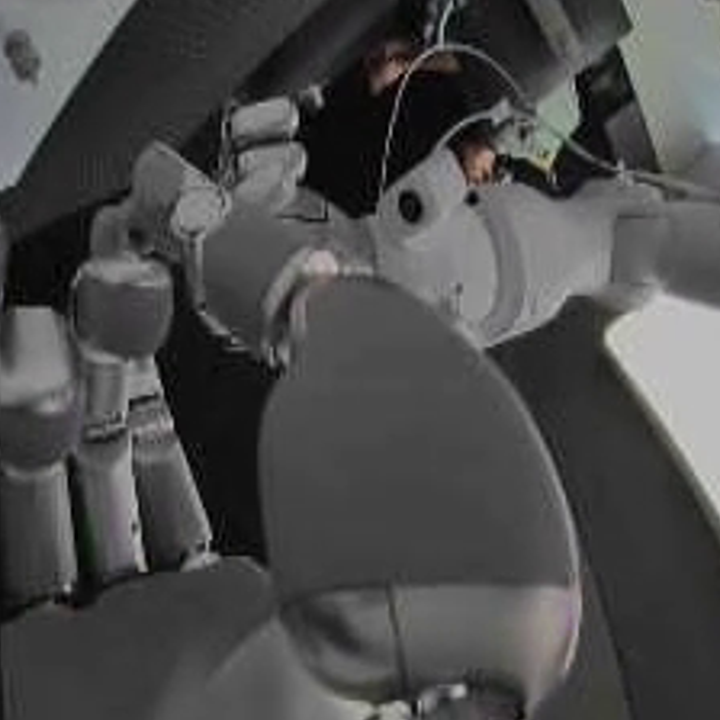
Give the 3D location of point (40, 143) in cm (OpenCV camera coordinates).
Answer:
(-23.9, -13.6, 24.7)

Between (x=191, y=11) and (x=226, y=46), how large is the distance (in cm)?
16.6

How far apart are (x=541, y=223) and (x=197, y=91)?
0.443 metres

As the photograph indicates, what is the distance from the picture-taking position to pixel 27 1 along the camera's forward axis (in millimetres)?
124

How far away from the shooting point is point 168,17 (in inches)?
10.45

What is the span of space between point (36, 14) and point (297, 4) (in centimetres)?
45.0

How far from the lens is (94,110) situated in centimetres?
29.3

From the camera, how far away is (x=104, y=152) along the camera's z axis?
399mm

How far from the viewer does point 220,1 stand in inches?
12.50

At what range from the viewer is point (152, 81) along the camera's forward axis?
350 millimetres

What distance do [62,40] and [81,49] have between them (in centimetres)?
2.9

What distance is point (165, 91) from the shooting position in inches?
15.73

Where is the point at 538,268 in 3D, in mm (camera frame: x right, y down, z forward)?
(146, -55, 341)

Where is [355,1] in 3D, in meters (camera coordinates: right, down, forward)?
(0.039, -0.882, 1.172)

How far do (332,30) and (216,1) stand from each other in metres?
1.066

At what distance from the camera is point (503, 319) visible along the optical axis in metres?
0.341

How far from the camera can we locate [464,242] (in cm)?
31.0
